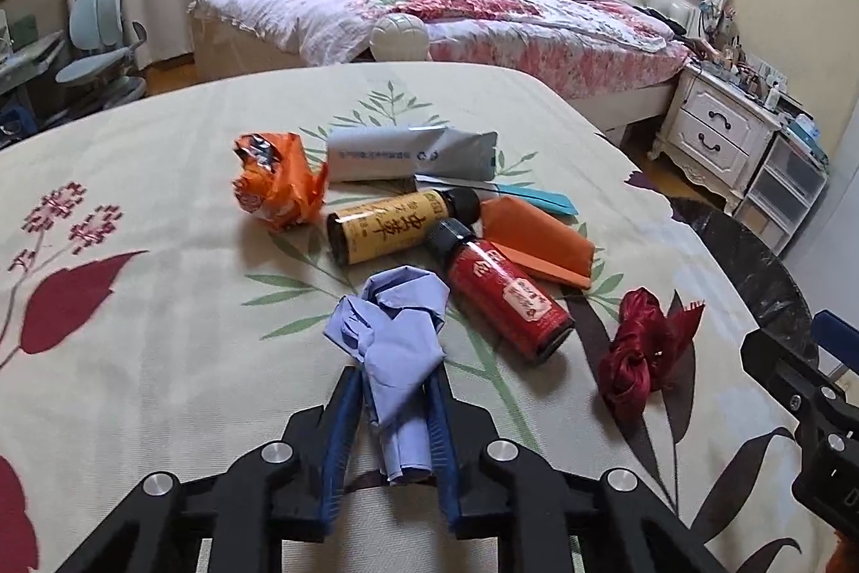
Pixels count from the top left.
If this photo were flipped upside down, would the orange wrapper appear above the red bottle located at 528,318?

No.

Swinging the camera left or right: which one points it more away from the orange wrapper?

Right.

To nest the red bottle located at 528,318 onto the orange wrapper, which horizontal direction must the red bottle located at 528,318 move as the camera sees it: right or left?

Left.

